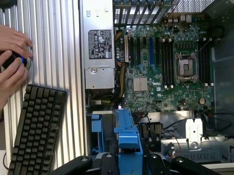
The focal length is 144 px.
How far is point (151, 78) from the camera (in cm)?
47.0
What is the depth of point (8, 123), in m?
0.482
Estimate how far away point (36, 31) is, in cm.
47.7
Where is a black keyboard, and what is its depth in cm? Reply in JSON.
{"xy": [36, 131], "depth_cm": 44.5}
